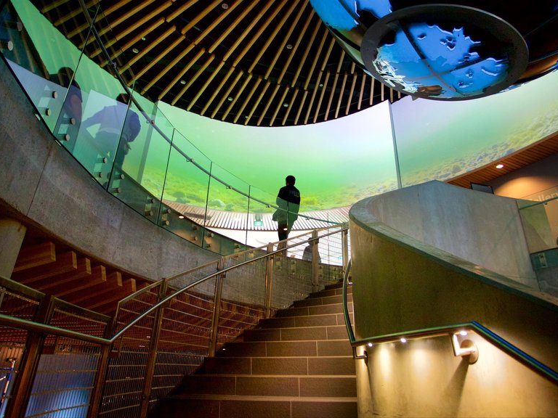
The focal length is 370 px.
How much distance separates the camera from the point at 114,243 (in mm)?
3941

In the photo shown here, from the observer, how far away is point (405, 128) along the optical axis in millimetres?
9997

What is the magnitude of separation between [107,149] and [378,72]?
291cm

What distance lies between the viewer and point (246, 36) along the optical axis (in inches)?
304

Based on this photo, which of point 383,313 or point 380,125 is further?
point 380,125

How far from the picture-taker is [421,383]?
66.2 inches

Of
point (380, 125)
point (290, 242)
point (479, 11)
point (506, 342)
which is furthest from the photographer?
point (380, 125)

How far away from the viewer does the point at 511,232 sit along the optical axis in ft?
19.8

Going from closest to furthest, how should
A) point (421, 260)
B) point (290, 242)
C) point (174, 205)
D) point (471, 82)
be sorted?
1. point (421, 260)
2. point (471, 82)
3. point (174, 205)
4. point (290, 242)

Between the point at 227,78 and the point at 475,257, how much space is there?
655cm

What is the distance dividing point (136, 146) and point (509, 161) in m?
8.07

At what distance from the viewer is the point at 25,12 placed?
9.49 feet

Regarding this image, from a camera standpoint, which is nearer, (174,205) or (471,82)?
(471,82)

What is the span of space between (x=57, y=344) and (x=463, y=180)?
9.19 meters

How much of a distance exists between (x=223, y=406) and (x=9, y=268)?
1884 mm

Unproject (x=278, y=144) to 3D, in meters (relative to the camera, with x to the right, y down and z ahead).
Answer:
(0.02, -2.06, 11.65)

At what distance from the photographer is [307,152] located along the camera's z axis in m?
11.8

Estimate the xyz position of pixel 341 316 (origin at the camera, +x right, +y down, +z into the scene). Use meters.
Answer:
(0.71, 1.21, 4.07)

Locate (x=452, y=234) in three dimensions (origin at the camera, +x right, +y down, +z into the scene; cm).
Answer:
(282, 42, 573)

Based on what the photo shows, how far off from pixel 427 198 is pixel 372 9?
11.2 feet

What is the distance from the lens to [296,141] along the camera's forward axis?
38.2 ft

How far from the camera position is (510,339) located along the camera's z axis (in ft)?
4.20
